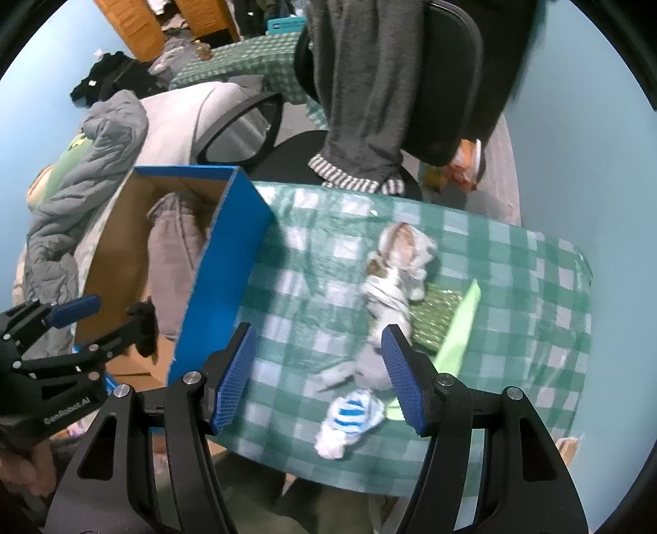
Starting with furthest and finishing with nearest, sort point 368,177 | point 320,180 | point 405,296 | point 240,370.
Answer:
point 320,180, point 368,177, point 405,296, point 240,370

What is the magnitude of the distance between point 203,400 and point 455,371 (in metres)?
0.273

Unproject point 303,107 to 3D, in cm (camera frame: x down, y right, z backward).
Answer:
(-100.8, -8.9, -138.4)

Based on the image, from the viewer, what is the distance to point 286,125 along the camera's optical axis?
1.360m

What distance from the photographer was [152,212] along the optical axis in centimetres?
32.6

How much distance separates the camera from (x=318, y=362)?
0.290 metres

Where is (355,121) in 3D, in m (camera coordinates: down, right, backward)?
(-0.350, 0.091, -0.536)

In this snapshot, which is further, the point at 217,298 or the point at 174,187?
the point at 174,187

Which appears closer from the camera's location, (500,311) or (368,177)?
(500,311)

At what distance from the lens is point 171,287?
1.013 feet

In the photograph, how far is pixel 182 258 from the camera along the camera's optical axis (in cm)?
31.9

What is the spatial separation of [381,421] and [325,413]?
0.228ft

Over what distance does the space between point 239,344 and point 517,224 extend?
2.559 feet

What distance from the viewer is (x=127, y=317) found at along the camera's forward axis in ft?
1.170

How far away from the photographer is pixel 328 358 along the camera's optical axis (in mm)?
290

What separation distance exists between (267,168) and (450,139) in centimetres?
48.3

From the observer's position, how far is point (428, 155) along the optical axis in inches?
18.68

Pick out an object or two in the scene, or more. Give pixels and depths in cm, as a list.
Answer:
- pale green cloth (456, 329): 24.6 cm
- checked desk (513, 329): 25.1 cm
- blue-striped sock (349, 419): 22.2 cm
